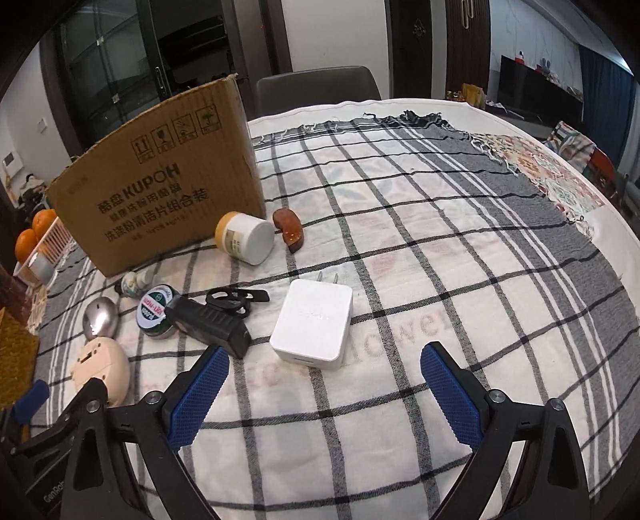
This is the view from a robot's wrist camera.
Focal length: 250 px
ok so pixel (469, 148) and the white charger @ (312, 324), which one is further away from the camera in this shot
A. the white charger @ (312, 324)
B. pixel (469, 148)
B
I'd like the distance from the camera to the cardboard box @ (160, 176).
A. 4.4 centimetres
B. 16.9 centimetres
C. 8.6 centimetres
B
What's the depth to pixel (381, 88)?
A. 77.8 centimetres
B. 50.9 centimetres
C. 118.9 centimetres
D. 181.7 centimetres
C
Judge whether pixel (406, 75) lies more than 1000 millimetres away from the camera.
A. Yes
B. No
A
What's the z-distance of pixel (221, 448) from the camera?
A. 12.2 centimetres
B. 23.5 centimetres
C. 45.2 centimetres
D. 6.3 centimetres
A
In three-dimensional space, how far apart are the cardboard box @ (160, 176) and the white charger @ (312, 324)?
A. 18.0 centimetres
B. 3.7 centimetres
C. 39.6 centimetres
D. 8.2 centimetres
A
